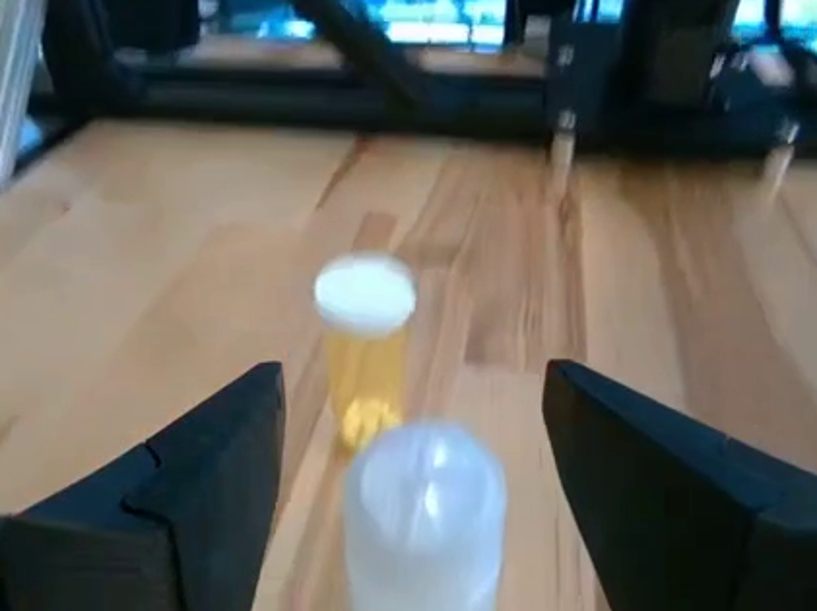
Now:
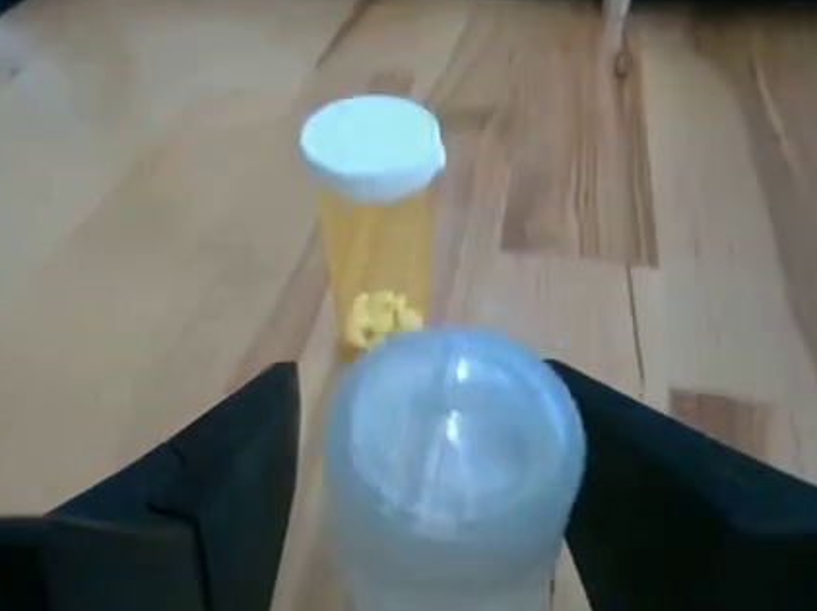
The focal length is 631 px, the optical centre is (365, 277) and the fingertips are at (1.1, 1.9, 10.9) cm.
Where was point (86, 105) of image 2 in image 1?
[125, 235]
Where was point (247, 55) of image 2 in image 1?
[259, 195]
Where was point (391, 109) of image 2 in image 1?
[376, 273]
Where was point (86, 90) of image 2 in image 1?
[125, 222]
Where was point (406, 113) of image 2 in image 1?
[387, 277]
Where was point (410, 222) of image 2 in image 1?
[388, 351]
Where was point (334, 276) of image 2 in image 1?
[333, 387]
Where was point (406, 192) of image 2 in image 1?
[385, 332]
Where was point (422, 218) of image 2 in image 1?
[397, 349]
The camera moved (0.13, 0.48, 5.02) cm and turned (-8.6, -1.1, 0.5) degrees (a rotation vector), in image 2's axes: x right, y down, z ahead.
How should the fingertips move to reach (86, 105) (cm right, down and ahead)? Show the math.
In image 1: (125, 235)
Lens distortion: small
Corrected for the turn = (125, 235) rotated by (8.6, 1.1, -0.5) degrees = (133, 141)
Parallax in x = 133 - 86 = 47 px
Pixels from centre = 133 - 365 = -232 px
Depth = (focal length * move right - pixels from centre * move ahead) / parallax = (631 * 0.13 - (-232) * 5.02) / 47 = (82.03 - (-1164.64)) / 47 = 1246.67 / 47 = 26.5 cm
Right of the camera = (x - centre x) * depth / focal length = (86 - 365) * 26.5 / 631 = -11.7 cm
Down from the camera = (y - centre y) * depth / focal length = (105 - 277) * 26.5 / 631 = -7.2 cm
From the fingertips = (right, down, depth) - fingertips = (-11.7, -7.2, 26.5) - (1.1, 1.9, 10.9) = (-12.8, -9.1, 15.6) cm
Would the fingertips close on that exact spot? no
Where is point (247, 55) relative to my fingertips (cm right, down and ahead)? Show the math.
In image 1: (259, 195)
Lens distortion: small
Corrected for the turn = (259, 195) rotated by (8.6, 1.1, -0.5) degrees = (267, 97)
Parallax in y = 97 - 55 = 42 px
Pixels from centre = 97 - 277 = -180 px
Depth = (focal length * move down - pixels from centre * move ahead) / parallax = (631 * 0.48 - (-180) * 5.02) / 42 = (302.88 - (-903.6)) / 42 = 1206.48 / 42 = 28.7 cm
Right of the camera = (x - centre x) * depth / focal length = (247 - 365) * 28.7 / 631 = -5.4 cm
Down from the camera = (y - centre y) * depth / focal length = (55 - 277) * 28.7 / 631 = -10.1 cm
From the fingertips = (right, down, depth) - fingertips = (-5.4, -10.1, 28.7) - (1.1, 1.9, 10.9) = (-6.5, -12.0, 17.8) cm
Would the fingertips close on that exact spot? no
